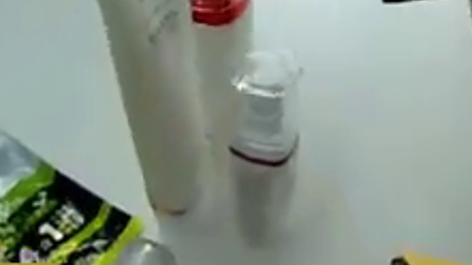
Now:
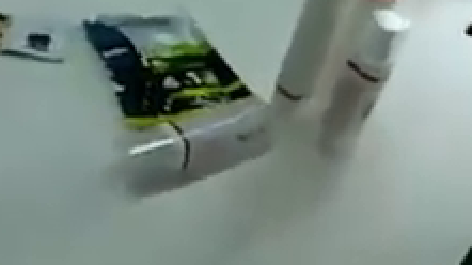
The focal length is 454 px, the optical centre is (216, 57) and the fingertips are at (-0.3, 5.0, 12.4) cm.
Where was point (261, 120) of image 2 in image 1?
out of view
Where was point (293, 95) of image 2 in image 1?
[178, 209]
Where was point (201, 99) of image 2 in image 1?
[74, 260]
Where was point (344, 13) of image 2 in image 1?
[186, 70]
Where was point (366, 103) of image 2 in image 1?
[282, 176]
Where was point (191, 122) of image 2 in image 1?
out of view
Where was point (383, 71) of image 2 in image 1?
[284, 147]
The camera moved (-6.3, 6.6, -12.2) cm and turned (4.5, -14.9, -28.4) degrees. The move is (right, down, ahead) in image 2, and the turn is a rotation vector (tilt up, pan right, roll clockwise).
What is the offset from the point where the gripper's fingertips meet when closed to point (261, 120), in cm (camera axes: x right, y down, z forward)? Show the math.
Same point in image 1: out of view, so can't triangulate
Depth by eye ≈ 33.7 cm
Right of the camera = (x - centre x) · depth / focal length = (261 - 216) · 33.7 / 454 = 3.3 cm
Down from the camera = (y - centre y) · depth / focal length = (120 - 57) · 33.7 / 454 = 4.7 cm
From the fingertips = (right, down, depth) - fingertips = (3.3, 4.7, 33.7) - (-0.3, 5.0, 12.4) = (3.6, -0.3, 21.3) cm
Between the fingers? no
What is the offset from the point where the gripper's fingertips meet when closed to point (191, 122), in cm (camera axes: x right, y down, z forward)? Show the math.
Same point in image 1: out of view, so can't triangulate
Depth by eye ≈ 31.4 cm
Right of the camera = (x - centre x) · depth / focal length = (191 - 216) · 31.4 / 454 = -1.7 cm
Down from the camera = (y - centre y) · depth / focal length = (122 - 57) · 31.4 / 454 = 4.5 cm
From the fingertips = (right, down, depth) - fingertips = (-1.7, 4.5, 31.4) - (-0.3, 5.0, 12.4) = (-1.4, -0.5, 19.0) cm
Between the fingers? no
